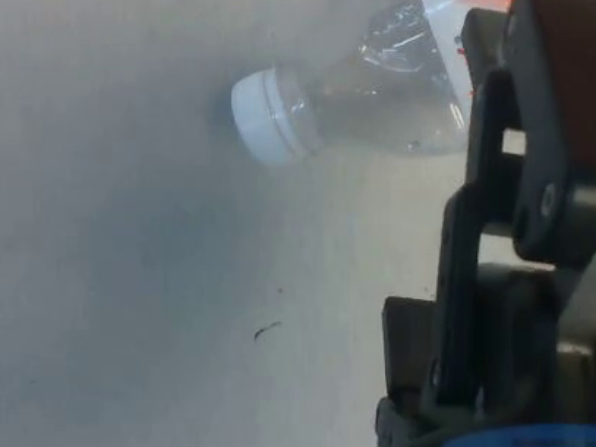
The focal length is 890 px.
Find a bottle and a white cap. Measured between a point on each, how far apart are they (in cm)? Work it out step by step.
Bottle: at (381, 81), depth ~ 27.4 cm
White cap: at (261, 115), depth ~ 29.2 cm
Difference across the image ~ 3.9 cm
Depth difference = 29.2 - 27.4 = 1.8 cm
Distance = sqrt(difference across the image**2 + depth difference**2) = sqrt(3.9**2 + 1.8**2) = 4.3 cm
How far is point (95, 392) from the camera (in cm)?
43.6
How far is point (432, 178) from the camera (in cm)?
35.9
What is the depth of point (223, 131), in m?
0.343
